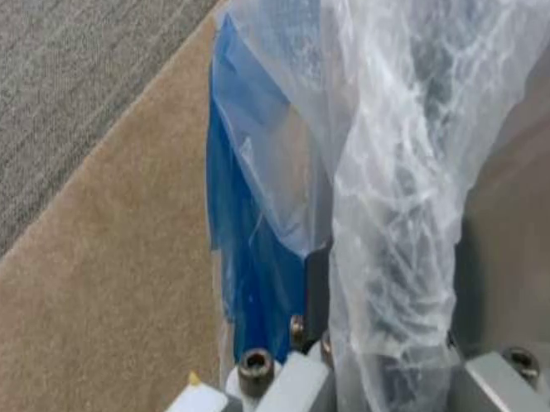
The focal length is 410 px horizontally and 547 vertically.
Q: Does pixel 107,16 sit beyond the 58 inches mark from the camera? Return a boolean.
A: false
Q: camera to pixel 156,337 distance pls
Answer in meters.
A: about 0.414 meters
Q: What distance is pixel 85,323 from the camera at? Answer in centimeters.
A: about 42.1 centimeters
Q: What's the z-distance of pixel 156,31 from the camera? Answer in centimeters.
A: about 59.4 centimeters
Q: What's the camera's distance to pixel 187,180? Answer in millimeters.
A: about 489 millimeters
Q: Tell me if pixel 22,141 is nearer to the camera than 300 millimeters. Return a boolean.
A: false
